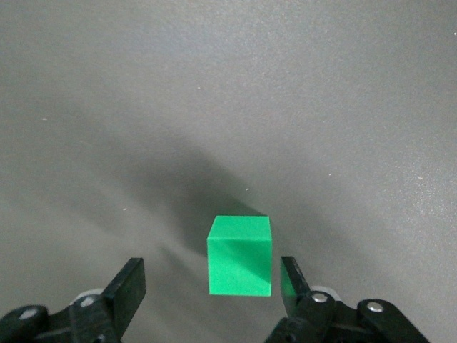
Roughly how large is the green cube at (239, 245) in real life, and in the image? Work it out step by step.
True span ≈ 4.6 cm
Opposite edges: (239, 216), (239, 295)
Apparent span = 295 − 216 = 79 px
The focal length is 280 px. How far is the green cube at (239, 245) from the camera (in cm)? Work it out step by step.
Depth = focal length × true span ÷ apparent span = 280 × 4.6 ÷ 79 = 16.3 cm
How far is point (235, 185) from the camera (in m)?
0.17
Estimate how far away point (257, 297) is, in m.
0.19
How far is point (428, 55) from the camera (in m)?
0.15
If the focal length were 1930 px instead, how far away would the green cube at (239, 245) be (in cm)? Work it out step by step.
Depth = focal length × true span ÷ apparent span = 1930 × 4.6 ÷ 79 = 112.4 cm
